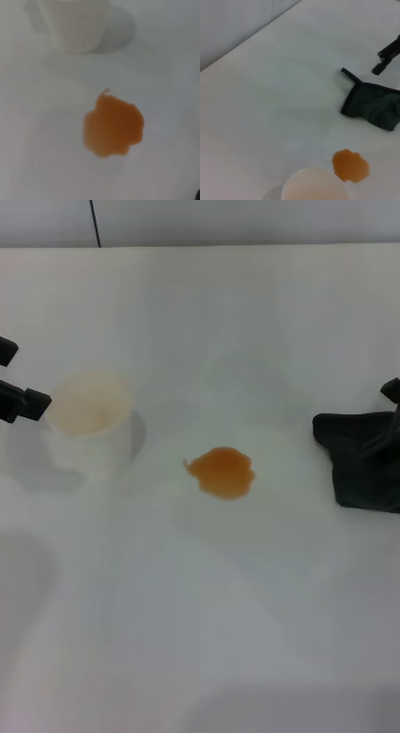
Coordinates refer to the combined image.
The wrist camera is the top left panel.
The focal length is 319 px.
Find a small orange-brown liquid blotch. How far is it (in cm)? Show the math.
Location: (112, 126)
Edge pixels: (95, 153), (130, 104)
Size in pixels = √((130 - 95)² + (153 - 104)²) = 60 px
Actual size ≈ 5.5 cm
Distance = focal length × actual size / size in pixels = 319 × 5.5 / 60 = 29.2 cm
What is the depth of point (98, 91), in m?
0.31
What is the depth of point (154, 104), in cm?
30.6
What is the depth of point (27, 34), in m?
0.34
